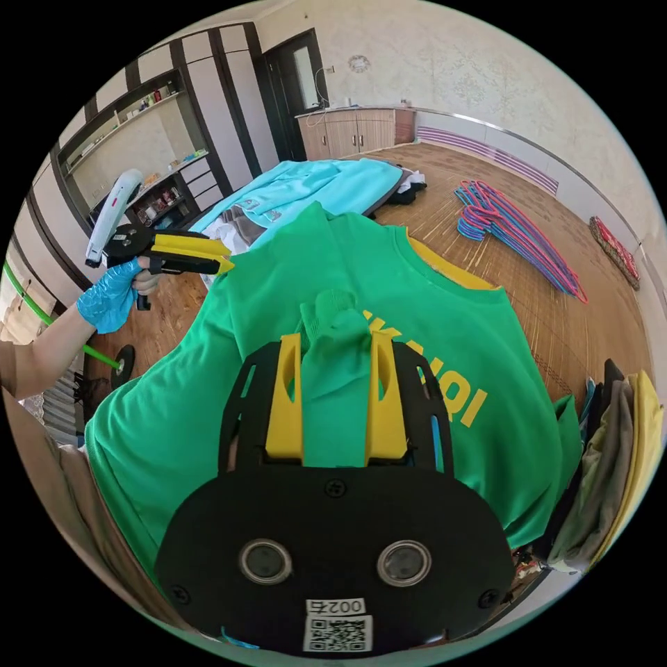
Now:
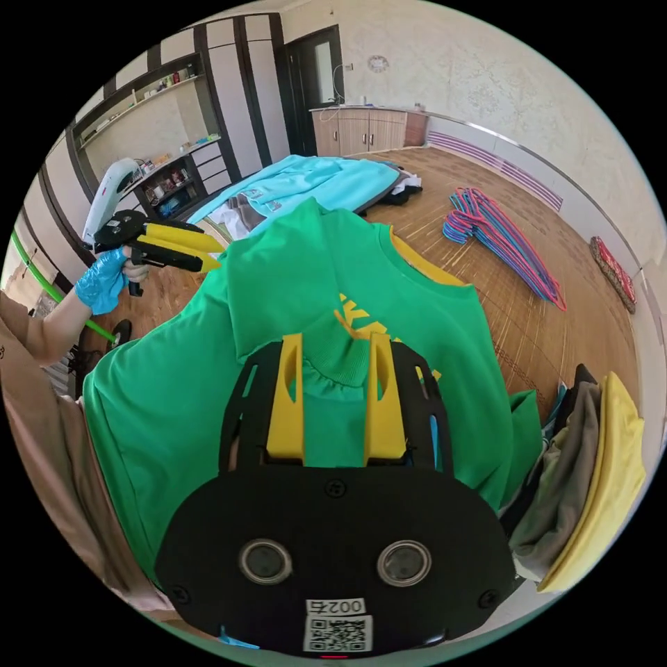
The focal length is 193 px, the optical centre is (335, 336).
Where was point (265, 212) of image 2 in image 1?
[264, 222]
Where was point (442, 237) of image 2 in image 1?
[458, 236]
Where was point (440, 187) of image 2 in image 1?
[443, 182]
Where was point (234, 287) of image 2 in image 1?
[239, 309]
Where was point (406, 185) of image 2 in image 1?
[412, 183]
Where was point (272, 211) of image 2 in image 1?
[272, 221]
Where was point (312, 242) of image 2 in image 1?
[323, 252]
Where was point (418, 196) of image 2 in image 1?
[423, 193]
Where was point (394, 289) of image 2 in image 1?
[424, 299]
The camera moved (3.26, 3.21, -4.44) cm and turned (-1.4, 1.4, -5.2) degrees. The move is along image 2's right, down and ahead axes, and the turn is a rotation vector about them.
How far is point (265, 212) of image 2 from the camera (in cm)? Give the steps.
In image 1: (264, 222)
Lens distortion: too large to triangulate
Depth ~ 47.0 cm
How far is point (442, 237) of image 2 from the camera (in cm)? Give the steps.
In image 1: (458, 236)
Lens distortion: too large to triangulate
Depth ~ 42.6 cm
